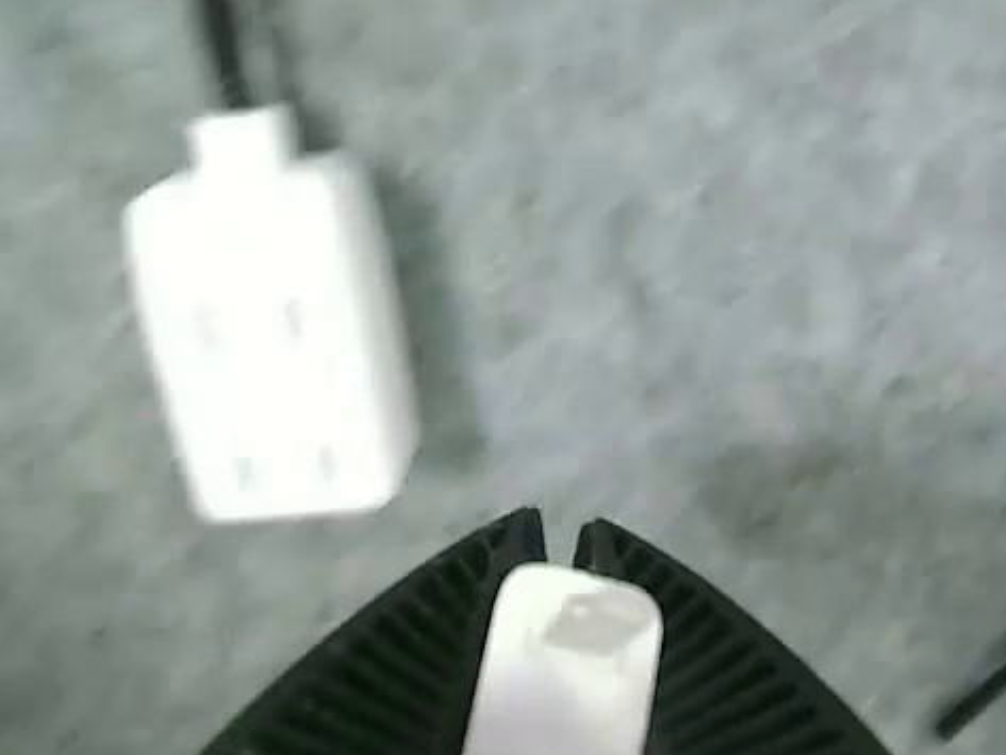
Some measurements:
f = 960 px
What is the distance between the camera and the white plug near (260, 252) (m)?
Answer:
Looks like 0.127m.
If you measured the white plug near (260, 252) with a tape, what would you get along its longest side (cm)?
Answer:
I'd put the white plug near (260, 252) at 5.7cm.
